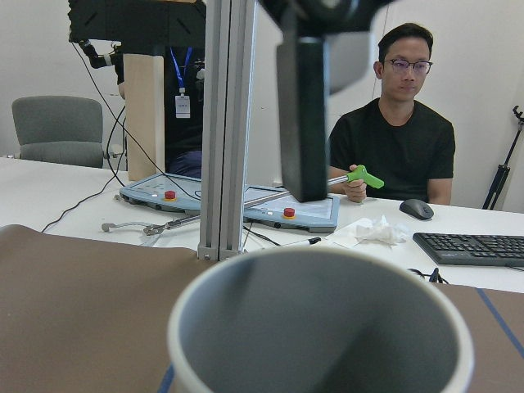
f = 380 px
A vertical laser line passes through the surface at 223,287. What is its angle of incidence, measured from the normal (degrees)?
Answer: 71 degrees
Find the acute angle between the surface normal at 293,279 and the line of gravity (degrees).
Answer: 76 degrees
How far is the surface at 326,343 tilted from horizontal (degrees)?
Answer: 84 degrees
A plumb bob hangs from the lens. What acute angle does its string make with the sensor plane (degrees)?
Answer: 21 degrees
